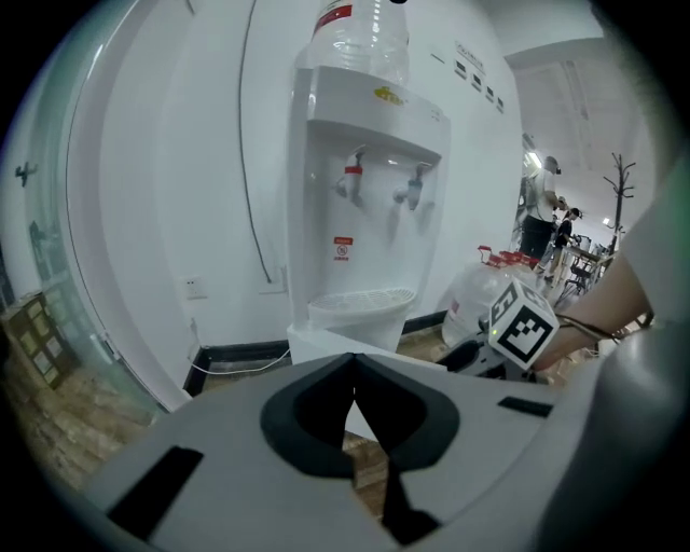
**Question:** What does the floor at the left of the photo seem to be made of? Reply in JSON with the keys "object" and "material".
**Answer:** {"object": "floor", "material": "wood or wood-look planks"}

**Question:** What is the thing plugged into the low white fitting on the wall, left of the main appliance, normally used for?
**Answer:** A power cord is used to carry electricity from a wall socket to an appliance.

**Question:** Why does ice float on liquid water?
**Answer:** Ice floats because water expands as it freezes, making ice less dense than liquid water.

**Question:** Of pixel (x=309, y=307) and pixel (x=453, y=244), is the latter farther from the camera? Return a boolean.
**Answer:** true

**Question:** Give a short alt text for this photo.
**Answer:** Gripper facing a white water dispenser

